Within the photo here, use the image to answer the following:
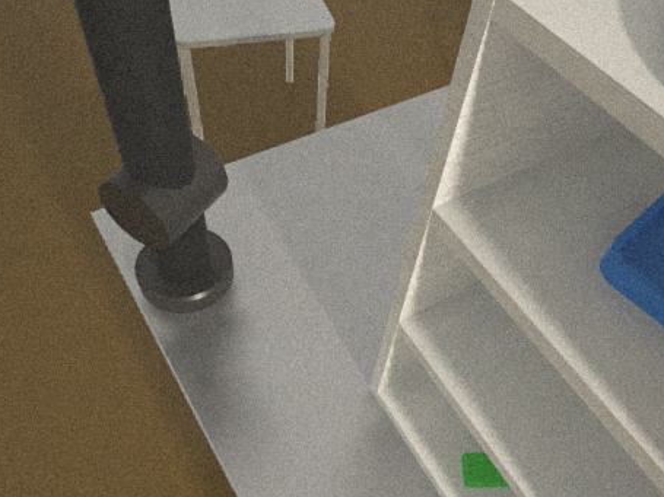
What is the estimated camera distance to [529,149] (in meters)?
0.425

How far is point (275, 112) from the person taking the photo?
2.007m

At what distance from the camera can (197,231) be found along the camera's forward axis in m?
0.677

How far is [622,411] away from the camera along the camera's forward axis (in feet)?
1.060

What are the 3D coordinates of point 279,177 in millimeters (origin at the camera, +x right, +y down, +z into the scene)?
(-83, -114, 907)

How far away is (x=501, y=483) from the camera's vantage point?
0.604 meters

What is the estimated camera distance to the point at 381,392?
67.9cm

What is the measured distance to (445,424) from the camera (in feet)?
2.159

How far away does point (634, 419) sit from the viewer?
1.052ft

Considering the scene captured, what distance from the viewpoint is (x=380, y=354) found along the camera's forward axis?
0.622m

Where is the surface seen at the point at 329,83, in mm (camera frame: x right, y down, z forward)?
(-10, -621, 2130)

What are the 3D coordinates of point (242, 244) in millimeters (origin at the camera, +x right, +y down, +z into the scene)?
(-126, -6, 821)

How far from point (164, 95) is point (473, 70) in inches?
11.94
